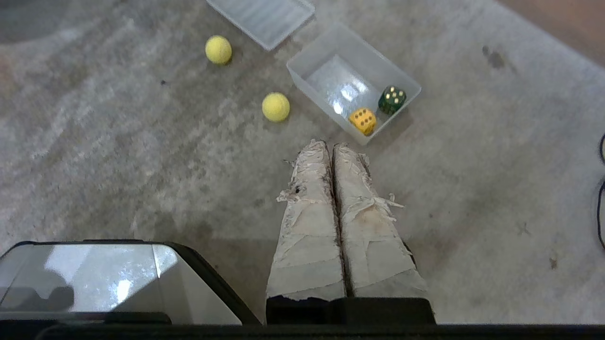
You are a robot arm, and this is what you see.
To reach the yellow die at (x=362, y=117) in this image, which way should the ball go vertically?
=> down
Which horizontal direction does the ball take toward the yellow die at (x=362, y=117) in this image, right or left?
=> right
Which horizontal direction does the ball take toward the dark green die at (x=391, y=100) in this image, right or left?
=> right
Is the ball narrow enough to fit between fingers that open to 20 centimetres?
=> yes
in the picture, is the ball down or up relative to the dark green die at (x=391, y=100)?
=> up
